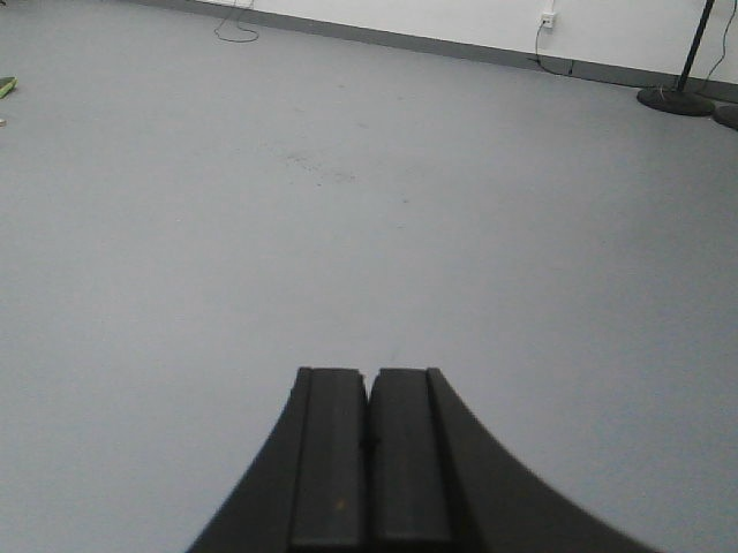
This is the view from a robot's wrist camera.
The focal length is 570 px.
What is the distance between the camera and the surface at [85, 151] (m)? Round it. Looks like 2.27 metres.
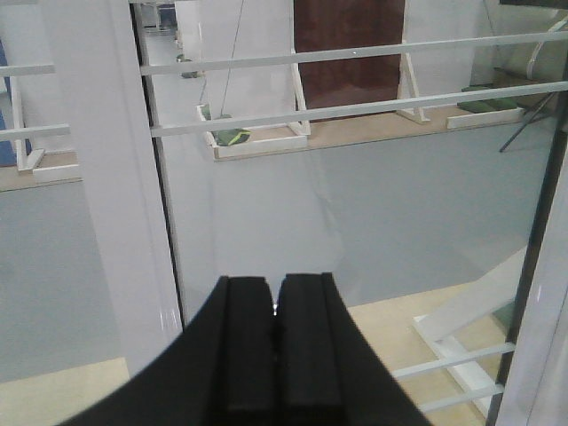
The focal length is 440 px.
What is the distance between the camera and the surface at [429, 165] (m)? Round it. Looks like 0.60 metres.
